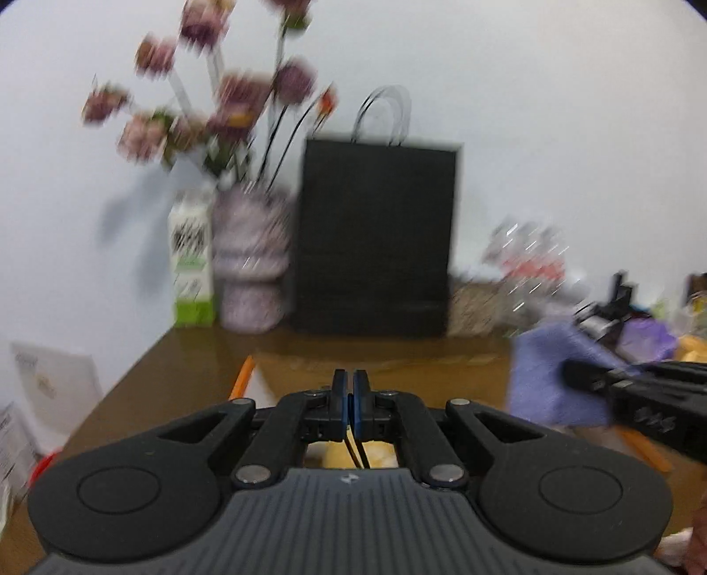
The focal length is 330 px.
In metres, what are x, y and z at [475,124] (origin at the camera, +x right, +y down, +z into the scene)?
(0.251, -0.346, 0.570)

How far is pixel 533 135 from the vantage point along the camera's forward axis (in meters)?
0.58

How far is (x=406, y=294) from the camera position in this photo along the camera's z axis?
540 mm

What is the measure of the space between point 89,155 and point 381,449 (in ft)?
2.67

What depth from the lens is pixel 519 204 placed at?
62.3 centimetres

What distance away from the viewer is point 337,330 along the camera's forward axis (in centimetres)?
54.7

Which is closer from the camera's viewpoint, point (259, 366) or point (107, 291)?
point (259, 366)

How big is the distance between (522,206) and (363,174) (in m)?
0.37

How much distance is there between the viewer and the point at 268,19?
0.48 metres

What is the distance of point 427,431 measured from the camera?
0.08 meters

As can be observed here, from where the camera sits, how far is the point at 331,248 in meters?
0.52

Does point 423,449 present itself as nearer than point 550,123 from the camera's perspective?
Yes

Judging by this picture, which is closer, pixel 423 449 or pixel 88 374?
pixel 423 449

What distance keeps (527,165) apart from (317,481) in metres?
0.74

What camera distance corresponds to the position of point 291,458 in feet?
0.22

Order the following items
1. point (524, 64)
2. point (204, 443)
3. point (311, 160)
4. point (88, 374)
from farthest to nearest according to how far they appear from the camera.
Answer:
point (88, 374) → point (524, 64) → point (311, 160) → point (204, 443)

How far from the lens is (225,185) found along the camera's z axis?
0.48m

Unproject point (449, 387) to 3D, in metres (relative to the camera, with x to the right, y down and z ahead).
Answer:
(0.108, 0.100, 0.342)

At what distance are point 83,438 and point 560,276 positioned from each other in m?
0.86

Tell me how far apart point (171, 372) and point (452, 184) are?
50.2 cm

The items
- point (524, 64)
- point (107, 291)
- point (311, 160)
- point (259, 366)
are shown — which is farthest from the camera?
point (107, 291)

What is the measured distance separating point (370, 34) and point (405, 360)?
61.7cm

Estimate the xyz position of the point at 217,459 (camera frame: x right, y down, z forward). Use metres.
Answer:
(-0.030, 0.037, 0.064)
